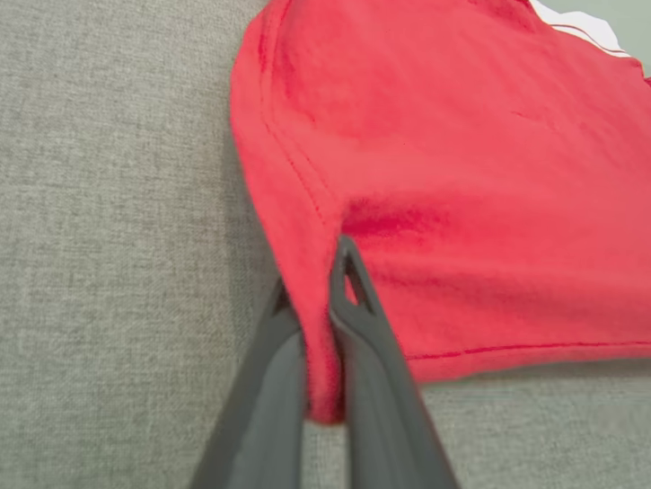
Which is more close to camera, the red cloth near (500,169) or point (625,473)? point (625,473)
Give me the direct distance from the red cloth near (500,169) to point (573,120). 104 millimeters
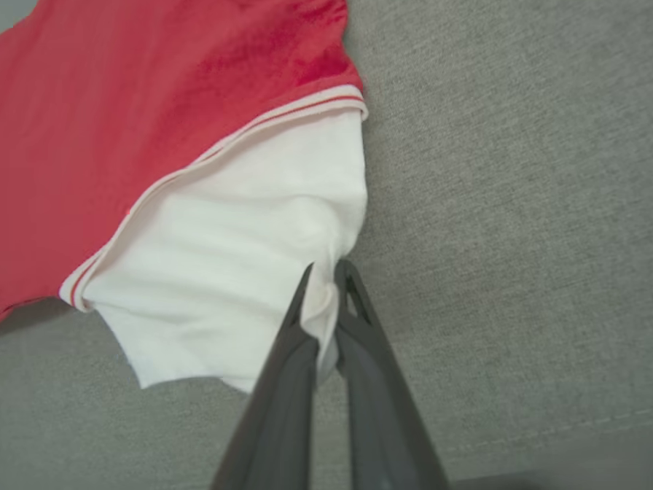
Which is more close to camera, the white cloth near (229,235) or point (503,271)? point (503,271)
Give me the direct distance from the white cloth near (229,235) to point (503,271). 111 millimeters
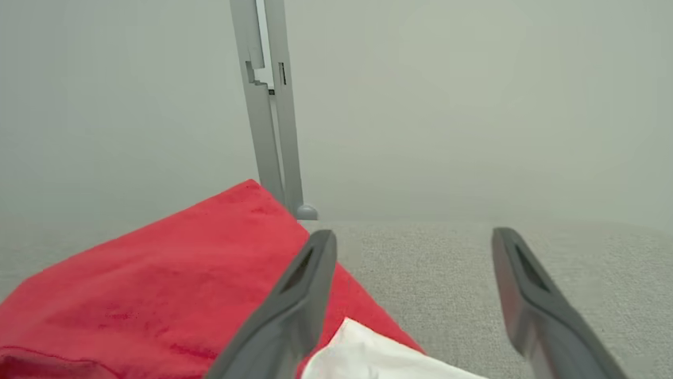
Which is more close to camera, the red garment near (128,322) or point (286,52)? the red garment near (128,322)
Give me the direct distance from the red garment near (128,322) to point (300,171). 571 millimeters
